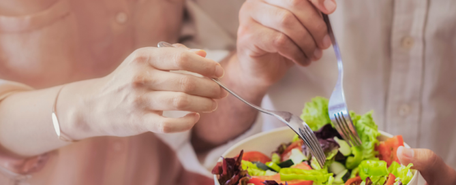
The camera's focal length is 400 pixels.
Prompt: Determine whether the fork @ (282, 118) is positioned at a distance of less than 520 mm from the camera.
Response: Yes

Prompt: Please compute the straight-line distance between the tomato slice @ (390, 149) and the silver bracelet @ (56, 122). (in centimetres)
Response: About 33.6 cm apart.

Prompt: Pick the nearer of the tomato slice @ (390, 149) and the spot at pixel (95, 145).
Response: The closer one is the tomato slice @ (390, 149).

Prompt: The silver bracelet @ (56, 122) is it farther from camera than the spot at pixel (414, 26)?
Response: No

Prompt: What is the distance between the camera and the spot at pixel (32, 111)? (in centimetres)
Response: Around 40.7 cm.

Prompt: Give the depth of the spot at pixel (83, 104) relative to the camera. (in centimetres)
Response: Looks like 38.1 cm.

